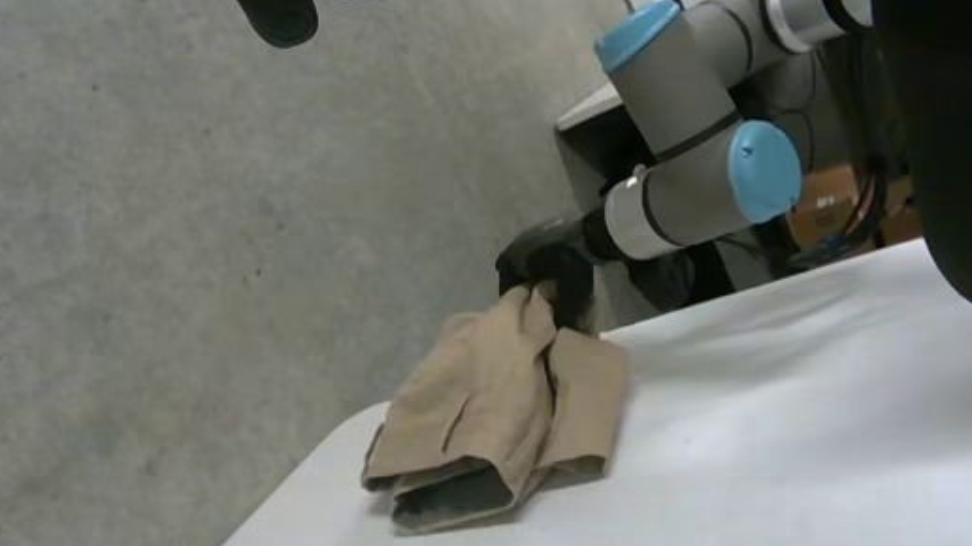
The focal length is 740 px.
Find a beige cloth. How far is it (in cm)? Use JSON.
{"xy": [513, 398], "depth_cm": 54.4}
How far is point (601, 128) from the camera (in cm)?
198.8
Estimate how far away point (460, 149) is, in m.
1.37
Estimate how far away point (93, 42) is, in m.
0.79
